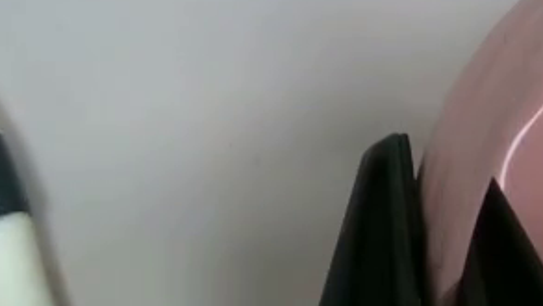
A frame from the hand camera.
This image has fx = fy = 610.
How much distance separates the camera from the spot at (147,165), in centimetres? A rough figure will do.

Approximately 21 cm.

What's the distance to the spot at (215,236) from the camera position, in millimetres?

Approximately 200 mm.

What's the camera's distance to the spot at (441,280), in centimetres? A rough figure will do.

Approximately 8 cm.

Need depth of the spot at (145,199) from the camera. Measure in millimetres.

Approximately 204 mm.

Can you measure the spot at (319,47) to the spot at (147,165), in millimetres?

Approximately 74 mm.

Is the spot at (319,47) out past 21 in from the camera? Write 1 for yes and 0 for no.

0

